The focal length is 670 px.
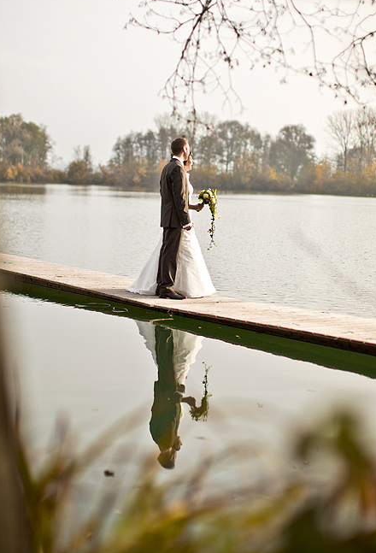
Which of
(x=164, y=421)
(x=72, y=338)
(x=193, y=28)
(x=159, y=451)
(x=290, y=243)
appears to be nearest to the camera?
(x=159, y=451)

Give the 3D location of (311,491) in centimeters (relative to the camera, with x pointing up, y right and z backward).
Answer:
(-28, 16, -86)

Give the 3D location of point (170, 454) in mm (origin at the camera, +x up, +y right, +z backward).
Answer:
(-1037, -102, -3916)

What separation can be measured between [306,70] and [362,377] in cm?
279

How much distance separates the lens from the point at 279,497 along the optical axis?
4.28 feet

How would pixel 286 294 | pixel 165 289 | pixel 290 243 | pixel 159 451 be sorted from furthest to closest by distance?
pixel 290 243 → pixel 286 294 → pixel 165 289 → pixel 159 451

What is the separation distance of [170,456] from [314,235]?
24797 millimetres

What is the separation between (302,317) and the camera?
8.09m

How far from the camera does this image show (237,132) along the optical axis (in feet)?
214

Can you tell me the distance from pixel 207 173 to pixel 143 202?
13114 millimetres

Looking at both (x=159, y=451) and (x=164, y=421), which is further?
(x=164, y=421)

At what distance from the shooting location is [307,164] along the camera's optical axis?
213ft

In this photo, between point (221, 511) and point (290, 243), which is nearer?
point (221, 511)

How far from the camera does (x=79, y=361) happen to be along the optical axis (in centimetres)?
633

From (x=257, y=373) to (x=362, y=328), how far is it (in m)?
1.91

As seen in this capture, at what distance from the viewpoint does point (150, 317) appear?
8648mm

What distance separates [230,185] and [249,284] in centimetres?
5672

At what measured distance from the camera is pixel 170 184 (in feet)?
28.3

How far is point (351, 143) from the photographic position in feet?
170

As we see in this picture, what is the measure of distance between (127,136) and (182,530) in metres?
73.2

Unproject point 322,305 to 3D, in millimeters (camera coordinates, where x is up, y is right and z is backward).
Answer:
(-517, 2402, -11908)

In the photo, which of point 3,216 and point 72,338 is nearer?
point 3,216

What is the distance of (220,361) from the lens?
21.6ft
